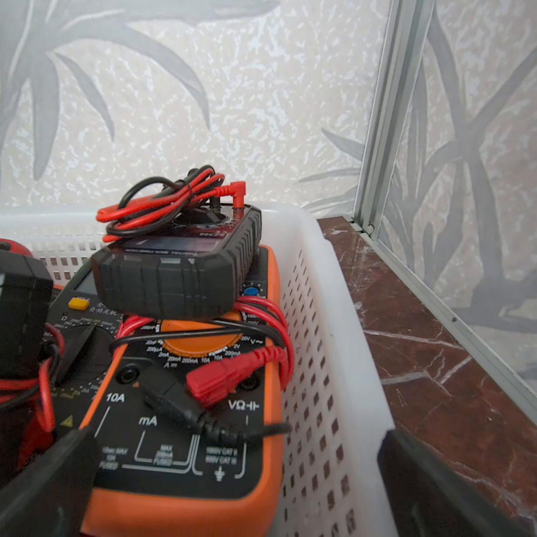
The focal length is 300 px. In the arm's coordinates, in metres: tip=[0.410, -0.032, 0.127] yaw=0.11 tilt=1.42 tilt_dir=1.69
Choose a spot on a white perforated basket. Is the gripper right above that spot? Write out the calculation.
White perforated basket: pixel (336, 409)
Where the gripper would land: (237, 448)
Error right in the picture ~ 0.041 m
Error up in the picture ~ 0.027 m
Picture right, in the arm's axes = (cos(yaw), sin(yaw)) = (cos(0.11), sin(0.11)) = (0.994, 0.110)
Picture up, in the arm's axes = (-sin(yaw), cos(yaw)) = (-0.110, 0.994)
Move = error right * picture right + error up * picture up = 0.041 * (0.994, 0.110) + 0.027 * (-0.110, 0.994) = (0.038, 0.031) m
Goal = tip + move = (0.410, -0.032) + (0.038, 0.031) = (0.448, -0.001) m
Length of the move = sqrt(0.038**2 + 0.031**2) = 0.049 m
Lined up (within 0.02 m)? 0.049 >= 0.02, so no
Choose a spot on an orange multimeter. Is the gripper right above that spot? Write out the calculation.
Orange multimeter: pixel (175, 483)
Where the gripper would land: (237, 448)
Error right in the picture ~ -0.018 m
Error up in the picture ~ -0.009 m
Picture right, in the arm's axes = (cos(yaw), sin(yaw)) = (cos(0.11), sin(0.11)) = (0.994, 0.110)
Picture up, in the arm's axes = (-sin(yaw), cos(yaw)) = (-0.110, 0.994)
Move = error right * picture right + error up * picture up = -0.018 * (0.994, 0.110) + (-0.009) * (-0.110, 0.994) = (-0.017, -0.011) m
Goal = tip + move = (0.410, -0.032) + (-0.017, -0.011) = (0.393, -0.043) m
Length of the move = sqrt((-0.017)**2 + (-0.011)**2) = 0.02025 m
Lined up (within 0.02 m)? 0.02025 >= 0.02, so no
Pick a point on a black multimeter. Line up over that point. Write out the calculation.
Black multimeter: pixel (172, 273)
Where the gripper would land: (237, 448)
Error right in the picture ~ -0.023 m
Error up in the picture ~ 0.046 m
Picture right, in the arm's axes = (cos(yaw), sin(yaw)) = (cos(0.11), sin(0.11)) = (0.994, 0.110)
Picture up, in the arm's axes = (-sin(yaw), cos(yaw)) = (-0.110, 0.994)
Move = error right * picture right + error up * picture up = -0.023 * (0.994, 0.110) + 0.046 * (-0.110, 0.994) = (-0.028, 0.043) m
Goal = tip + move = (0.410, -0.032) + (-0.028, 0.043) = (0.382, 0.011) m
Length of the move = sqrt((-0.028)**2 + 0.043**2) = 0.051 m
Lined up before moving (within 0.02 m)? 0.051 >= 0.02, so no
